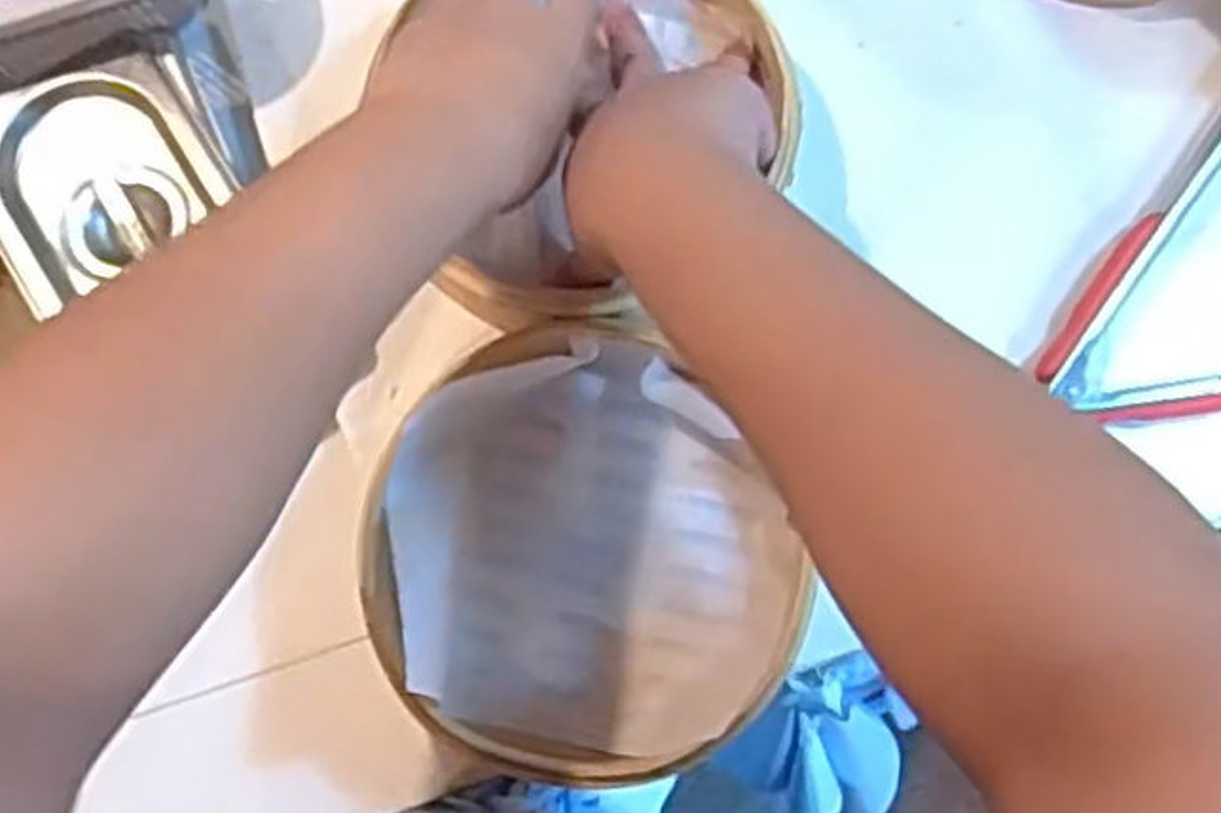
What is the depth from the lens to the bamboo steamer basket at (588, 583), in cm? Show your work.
Edges: (588, 323), (588, 788)
True size parallel to the image plane ≈ 20.4 cm
Apparent size = 788 - 323 = 465 px
Focal length ≈ 1220 px
Depth = focal length · true size / apparent size = 1220 · 20.4 / 465 = 53.5 cm
